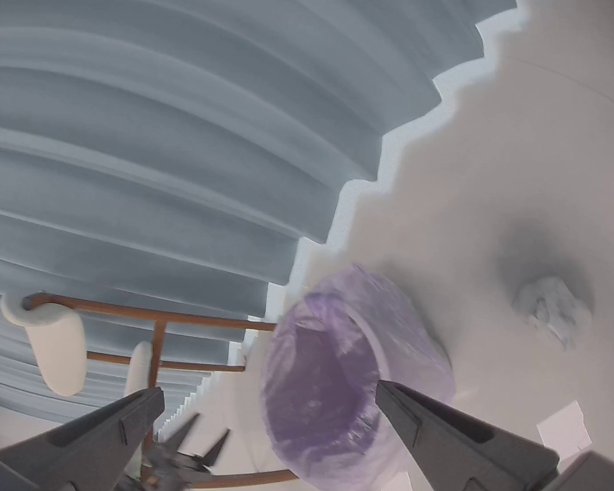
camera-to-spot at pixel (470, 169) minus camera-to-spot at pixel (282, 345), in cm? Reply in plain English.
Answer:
The camera's distance to the spot at pixel (470, 169) is greater than its distance to the spot at pixel (282, 345) by 7.7 centimetres.
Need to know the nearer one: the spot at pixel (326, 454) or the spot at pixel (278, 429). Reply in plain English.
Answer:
Of the two, the spot at pixel (326, 454) and the spot at pixel (278, 429), the one nearest the camera is the spot at pixel (326, 454).
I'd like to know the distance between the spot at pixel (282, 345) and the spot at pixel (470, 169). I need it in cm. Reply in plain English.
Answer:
The real-world distance between the spot at pixel (282, 345) and the spot at pixel (470, 169) is approximately 46.0 centimetres.
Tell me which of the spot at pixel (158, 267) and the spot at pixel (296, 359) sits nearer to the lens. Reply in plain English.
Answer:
Comparing how far the spot at pixel (158, 267) and the spot at pixel (296, 359) are from the camera, the nearer is the spot at pixel (296, 359).
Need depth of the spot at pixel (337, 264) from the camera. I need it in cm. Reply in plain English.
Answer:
Looking through the camera, the spot at pixel (337, 264) is about 62.3 centimetres away.
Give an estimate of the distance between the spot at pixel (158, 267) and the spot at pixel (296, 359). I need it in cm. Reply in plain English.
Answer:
From the spot at pixel (158, 267) to the spot at pixel (296, 359) it is 51.9 centimetres.
